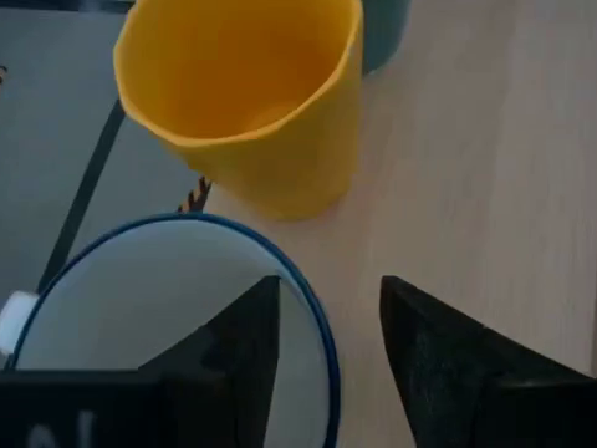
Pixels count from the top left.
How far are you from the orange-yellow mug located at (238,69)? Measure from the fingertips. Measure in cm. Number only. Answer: 12.6
